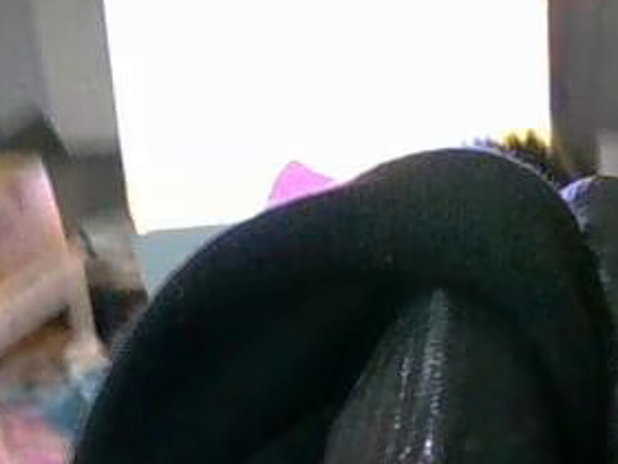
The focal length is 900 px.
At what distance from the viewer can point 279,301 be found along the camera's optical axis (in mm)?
90

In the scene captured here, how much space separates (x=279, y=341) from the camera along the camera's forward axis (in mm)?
93

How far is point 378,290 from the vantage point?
8.2 cm

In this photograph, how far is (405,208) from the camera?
7.5cm

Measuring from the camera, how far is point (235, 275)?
0.292 feet

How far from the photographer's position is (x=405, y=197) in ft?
0.248

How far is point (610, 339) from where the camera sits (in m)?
0.064

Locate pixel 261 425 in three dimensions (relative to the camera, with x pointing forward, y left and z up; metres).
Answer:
(0.100, 0.005, -0.020)

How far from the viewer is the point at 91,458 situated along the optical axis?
105mm

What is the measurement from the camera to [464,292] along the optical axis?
68mm

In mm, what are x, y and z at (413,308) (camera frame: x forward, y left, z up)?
(72, -9, -6)
